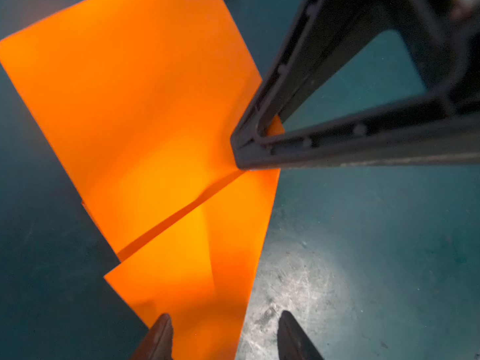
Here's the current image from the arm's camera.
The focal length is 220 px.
end effector approach distance the paper located at <135, 96>: 7.1 centimeters
TCP correction for the paper located at <135, 96>: 4.8 centimeters left, 7.5 centimeters up
